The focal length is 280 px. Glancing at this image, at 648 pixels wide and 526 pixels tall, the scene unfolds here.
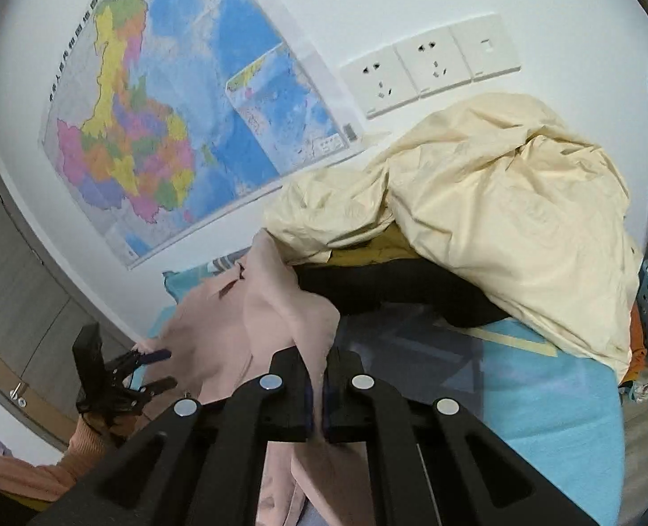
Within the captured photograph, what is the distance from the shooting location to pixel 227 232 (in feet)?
1.896

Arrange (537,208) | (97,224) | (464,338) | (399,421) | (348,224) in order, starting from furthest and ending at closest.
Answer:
(97,224), (348,224), (464,338), (537,208), (399,421)

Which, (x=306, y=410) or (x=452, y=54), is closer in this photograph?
(x=306, y=410)

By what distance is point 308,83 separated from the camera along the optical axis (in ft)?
1.097

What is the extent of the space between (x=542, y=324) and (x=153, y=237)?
0.823 m

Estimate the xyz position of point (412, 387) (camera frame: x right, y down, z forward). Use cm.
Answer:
(8.8, 12.1, 24.1)

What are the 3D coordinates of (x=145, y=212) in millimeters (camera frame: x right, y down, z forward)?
(-461, -131, 600)

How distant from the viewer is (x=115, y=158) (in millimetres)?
492

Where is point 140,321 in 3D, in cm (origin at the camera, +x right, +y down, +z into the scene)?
(-89.8, 28.8, 112.2)

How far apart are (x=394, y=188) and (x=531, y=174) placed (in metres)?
0.153

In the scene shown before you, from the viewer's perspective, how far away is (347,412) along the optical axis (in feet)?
0.229

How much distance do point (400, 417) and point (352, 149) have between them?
39.1cm

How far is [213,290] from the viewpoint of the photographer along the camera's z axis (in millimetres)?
528

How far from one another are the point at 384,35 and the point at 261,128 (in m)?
0.240

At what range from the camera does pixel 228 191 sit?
50.1cm

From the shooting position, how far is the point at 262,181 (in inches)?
18.39

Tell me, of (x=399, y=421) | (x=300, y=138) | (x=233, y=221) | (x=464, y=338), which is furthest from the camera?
(x=233, y=221)

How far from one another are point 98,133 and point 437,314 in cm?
78.5

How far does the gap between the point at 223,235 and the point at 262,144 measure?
9.71 inches

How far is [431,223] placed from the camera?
0.239 m

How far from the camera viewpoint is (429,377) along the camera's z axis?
239 millimetres

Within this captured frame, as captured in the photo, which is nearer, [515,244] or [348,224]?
[515,244]

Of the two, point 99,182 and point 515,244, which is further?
point 99,182
